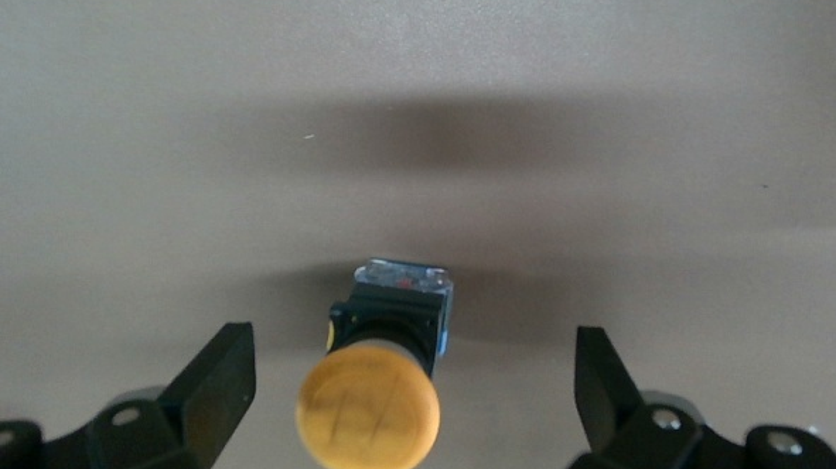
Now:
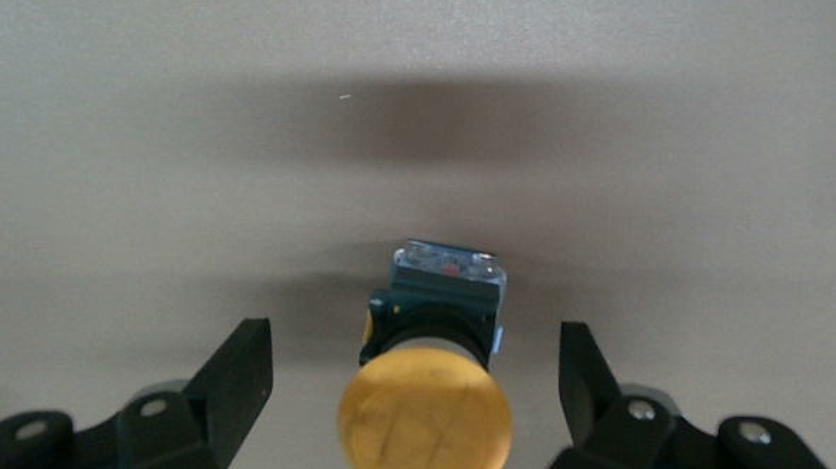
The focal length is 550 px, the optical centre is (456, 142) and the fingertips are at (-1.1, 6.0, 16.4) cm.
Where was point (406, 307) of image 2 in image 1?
[362, 315]
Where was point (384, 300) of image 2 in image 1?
[342, 310]
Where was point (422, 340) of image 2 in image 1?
[368, 341]
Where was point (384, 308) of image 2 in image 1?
[342, 318]
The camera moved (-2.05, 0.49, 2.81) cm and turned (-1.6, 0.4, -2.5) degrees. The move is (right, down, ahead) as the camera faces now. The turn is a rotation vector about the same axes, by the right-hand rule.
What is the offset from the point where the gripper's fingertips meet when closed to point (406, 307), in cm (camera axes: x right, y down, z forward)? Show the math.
Match in image 1: (362, 315)
Lens distortion: small
Corrected for the turn = (362, 315) rotated by (1.6, -0.4, 2.5) degrees = (352, 294)
Shift in x = 352 − 406 = -54 px
Pixels from centre = 352 − 456 = -104 px
Depth = (focal length × move right − pixels from centre × move ahead) / shift = (550 × (-2.05) − (-104) × 2.81) / (-54) = (-1127.5 − (-292.24)) / (-54) = -835.26 / (-54) = 15.5 cm
Right of the camera = (x − centre x) × depth / focal length = (406 − 456) × 15.5 / 550 = -1.4 cm
Down from the camera = (y − centre y) × depth / focal length = (307 − 142) × 15.5 / 550 = 4.7 cm
Offset = (right, down, depth) − fingertips = (-1.4, 4.7, 15.5) − (-1.1, 6.0, 16.4) = (-0.3, -1.3, -0.9) cm
Would the fingertips close on that exact spot? maybe
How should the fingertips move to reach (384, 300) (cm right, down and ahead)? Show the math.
Match in image 1: (342, 310)
Lens distortion: small
Corrected for the turn = (342, 310) rotated by (1.6, -0.4, 2.5) degrees = (332, 288)
Shift in x = 332 − 384 = -52 px
Pixels from centre = 332 − 456 = -124 px
Depth = (focal length × move right − pixels from centre × move ahead) / shift = (550 × (-2.05) − (-124) × 2.81) / (-52) = (-1127.5 − (-348.44)) / (-52) = -779.06 / (-52) = 15.0 cm
Right of the camera = (x − centre x) × depth / focal length = (384 − 456) × 15.0 / 550 = -2.0 cm
Down from the camera = (y − centre y) × depth / focal length = (300 − 142) × 15.0 / 550 = 4.3 cm
Offset = (right, down, depth) − fingertips = (-2.0, 4.3, 15.0) − (-1.1, 6.0, 16.4) = (-0.9, -1.7, -1.4) cm
Would the fingertips close on that exact spot? maybe
